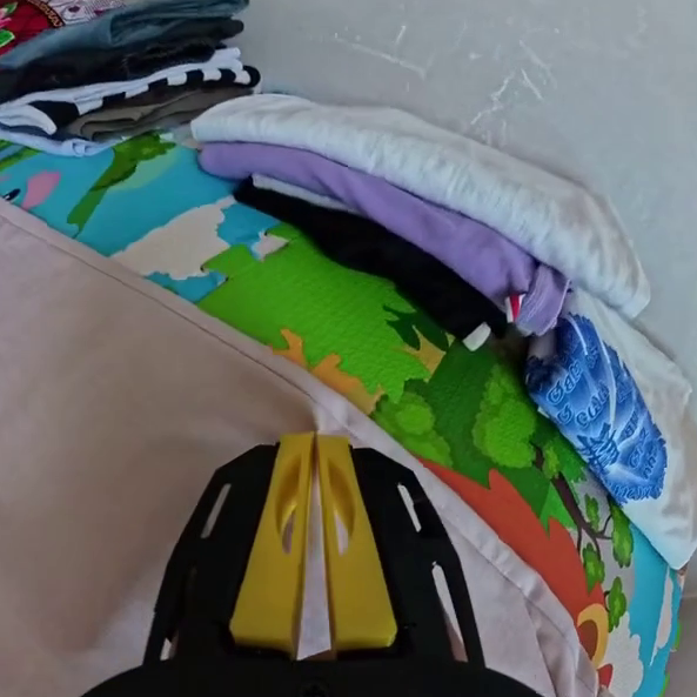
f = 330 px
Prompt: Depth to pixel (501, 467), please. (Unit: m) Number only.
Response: 0.321

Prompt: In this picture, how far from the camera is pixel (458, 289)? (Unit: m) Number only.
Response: 0.365

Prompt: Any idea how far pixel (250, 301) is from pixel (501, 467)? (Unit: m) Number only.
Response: 0.312

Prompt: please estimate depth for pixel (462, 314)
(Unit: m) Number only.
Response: 0.381

